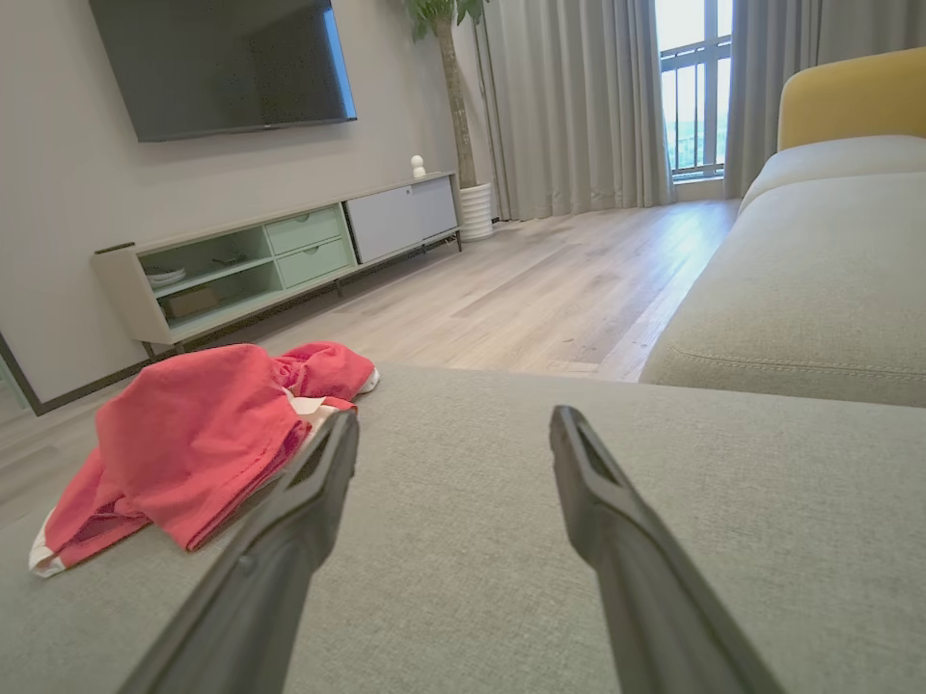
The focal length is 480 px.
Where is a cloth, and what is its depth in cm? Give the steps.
Location: (204, 427)
Endpoints: (128, 385), (236, 504)
Size in the image = √((236 - 128)² + (504 - 385)²) = 161 px
Actual size ≈ 11.2 cm
Distance = focal length · actual size / size in the image = 480 · 11.2 / 161 = 33.4 cm
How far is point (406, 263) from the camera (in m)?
3.139
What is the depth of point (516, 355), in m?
1.433
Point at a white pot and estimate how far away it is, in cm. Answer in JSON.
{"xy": [474, 196], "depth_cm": 325.0}
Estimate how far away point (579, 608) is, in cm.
20.6
